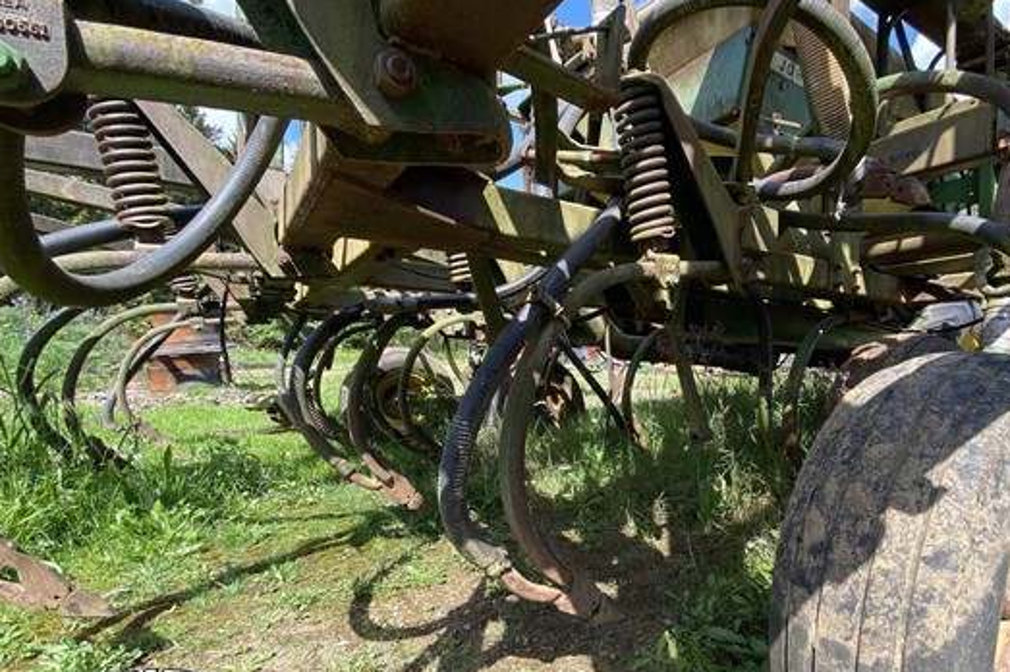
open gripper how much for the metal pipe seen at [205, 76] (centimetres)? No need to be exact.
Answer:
5 centimetres
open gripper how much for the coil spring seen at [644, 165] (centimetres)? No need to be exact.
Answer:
7 centimetres
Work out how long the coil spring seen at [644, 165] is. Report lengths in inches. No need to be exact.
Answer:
10 inches
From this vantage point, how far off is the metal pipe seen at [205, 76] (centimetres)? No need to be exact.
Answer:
71 centimetres
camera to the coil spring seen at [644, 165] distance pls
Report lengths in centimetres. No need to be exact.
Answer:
117 centimetres
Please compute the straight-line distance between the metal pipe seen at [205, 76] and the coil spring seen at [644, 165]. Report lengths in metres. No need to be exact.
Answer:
0.64 metres
